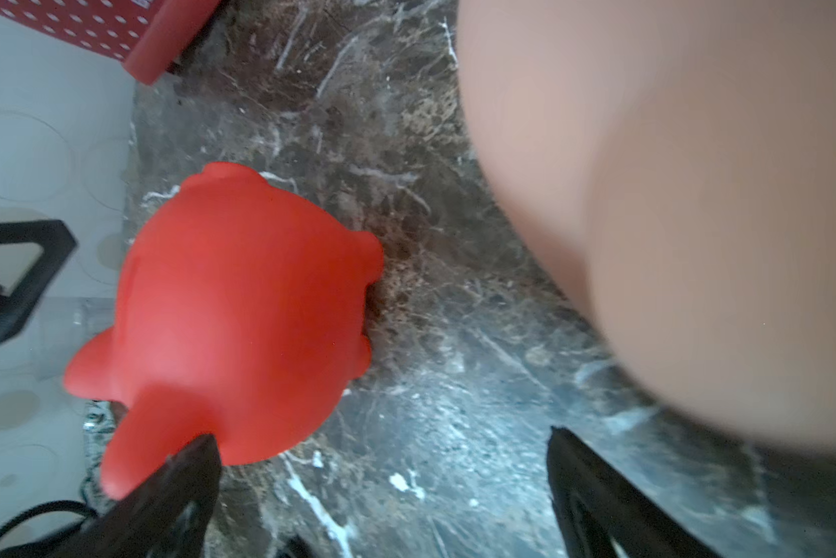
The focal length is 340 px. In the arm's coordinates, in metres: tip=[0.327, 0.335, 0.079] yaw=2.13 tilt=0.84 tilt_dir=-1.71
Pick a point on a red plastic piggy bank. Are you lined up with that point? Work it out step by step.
Red plastic piggy bank: at (232, 350)
Spot straight below the gripper: (483, 390)
Gap right in the picture ~ -0.049 m
Gap up in the picture ~ 0.023 m
Picture right, in the arm's axes = (cos(yaw), sin(yaw)) = (cos(2.13), sin(2.13)) = (-0.531, 0.848)
Picture up, in the arm's axes = (-sin(yaw), cos(yaw)) = (-0.848, -0.531)
Move = gap right * picture right + gap up * picture up = -0.049 * (-0.531, 0.848) + 0.023 * (-0.848, -0.531) = (0.007, -0.054) m
Target = tip + move = (0.327, 0.335) + (0.007, -0.054) = (0.334, 0.281) m
Distance to move = sqrt(0.007**2 + (-0.054)**2) = 0.054 m
Lined up (within 0.02 m)? 0.054 >= 0.02, so no
